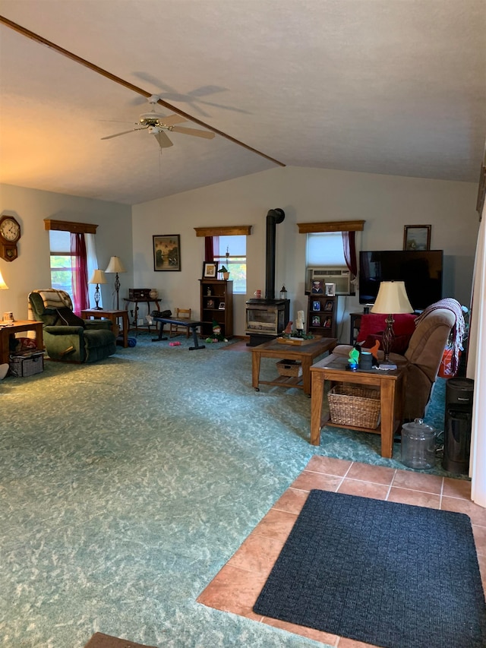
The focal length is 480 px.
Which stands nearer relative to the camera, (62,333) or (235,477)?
(235,477)

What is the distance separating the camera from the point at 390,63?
317 cm

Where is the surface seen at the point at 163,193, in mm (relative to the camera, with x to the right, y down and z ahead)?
(-1501, -2471, 9016)

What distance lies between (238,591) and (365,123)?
4263 mm

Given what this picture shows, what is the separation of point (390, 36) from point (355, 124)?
200 cm

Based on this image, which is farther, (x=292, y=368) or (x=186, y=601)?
(x=292, y=368)

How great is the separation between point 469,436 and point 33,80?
14.9ft

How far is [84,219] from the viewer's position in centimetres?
839

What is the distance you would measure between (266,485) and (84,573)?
1.24 m

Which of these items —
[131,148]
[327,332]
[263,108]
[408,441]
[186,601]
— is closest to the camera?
[186,601]

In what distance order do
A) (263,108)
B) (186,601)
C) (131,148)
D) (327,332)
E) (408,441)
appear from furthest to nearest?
(327,332) > (131,148) > (263,108) > (408,441) > (186,601)

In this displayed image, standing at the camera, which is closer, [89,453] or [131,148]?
[89,453]

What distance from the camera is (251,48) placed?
11.0 feet

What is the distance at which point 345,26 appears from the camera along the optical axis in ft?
9.21

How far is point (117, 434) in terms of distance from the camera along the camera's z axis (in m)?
3.94

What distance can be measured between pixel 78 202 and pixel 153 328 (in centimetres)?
281

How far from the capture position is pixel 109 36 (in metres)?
3.47

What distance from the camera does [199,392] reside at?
5176mm

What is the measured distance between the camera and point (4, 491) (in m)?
2.96

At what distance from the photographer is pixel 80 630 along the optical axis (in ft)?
6.04

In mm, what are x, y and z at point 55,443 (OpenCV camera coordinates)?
(-1473, 938, 3750)

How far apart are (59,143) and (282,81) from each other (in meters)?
3.23

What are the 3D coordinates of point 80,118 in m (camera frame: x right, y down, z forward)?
(-1.78, -2.24, 5.20)
